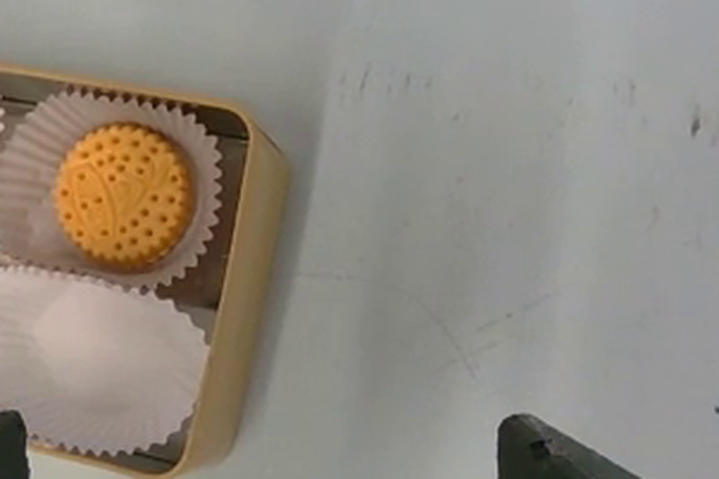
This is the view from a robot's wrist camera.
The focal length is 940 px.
Input: Poking the round orange cookie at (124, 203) so it moves toward the image's vertical centre line: left or right side?
Output: Left
Input: For a person standing where the camera is and facing the same way, which hand, right or left, is farther from the round orange cookie?
Output: Right
